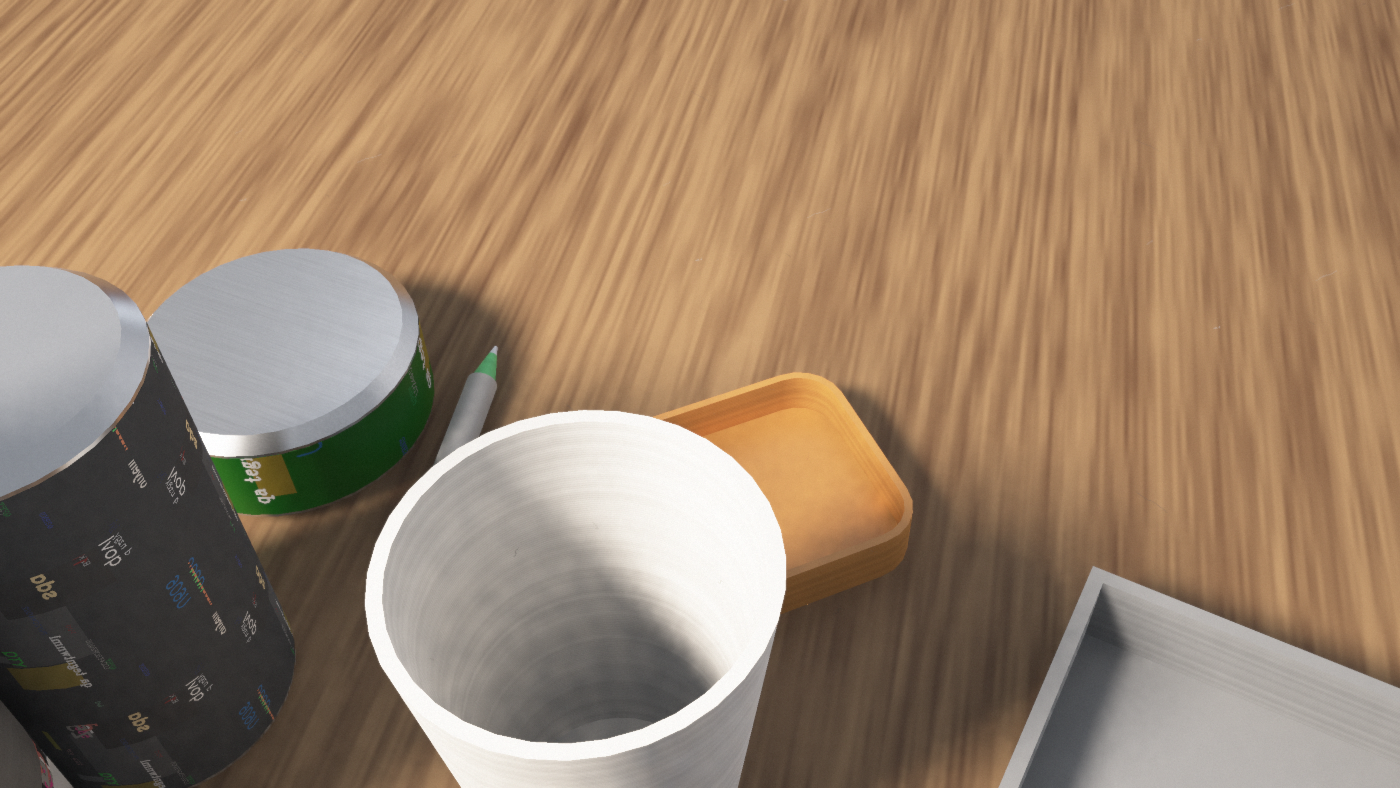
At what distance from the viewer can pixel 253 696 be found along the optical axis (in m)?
0.32

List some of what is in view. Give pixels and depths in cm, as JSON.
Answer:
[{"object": "can", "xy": [298, 375], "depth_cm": 36.6}]

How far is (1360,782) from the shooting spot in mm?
310

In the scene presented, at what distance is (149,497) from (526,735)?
10.5cm

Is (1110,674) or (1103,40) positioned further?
(1103,40)

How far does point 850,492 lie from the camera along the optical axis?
0.37 metres

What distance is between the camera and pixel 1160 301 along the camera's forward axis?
16.84 inches

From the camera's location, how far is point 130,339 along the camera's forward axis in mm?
255

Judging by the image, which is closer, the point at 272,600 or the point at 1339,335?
the point at 272,600

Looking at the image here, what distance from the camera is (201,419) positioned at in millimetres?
355

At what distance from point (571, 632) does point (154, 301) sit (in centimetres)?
22.6

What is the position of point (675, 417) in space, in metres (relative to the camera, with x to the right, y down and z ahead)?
(-0.007, 0.007, 0.378)

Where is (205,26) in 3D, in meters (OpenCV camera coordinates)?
(-0.213, -0.158, 0.557)

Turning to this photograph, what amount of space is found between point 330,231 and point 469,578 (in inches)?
9.12

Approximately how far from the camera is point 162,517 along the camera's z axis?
0.867ft

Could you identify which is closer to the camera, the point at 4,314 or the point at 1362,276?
the point at 4,314

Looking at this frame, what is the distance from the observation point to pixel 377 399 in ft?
1.19

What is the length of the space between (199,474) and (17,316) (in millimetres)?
48
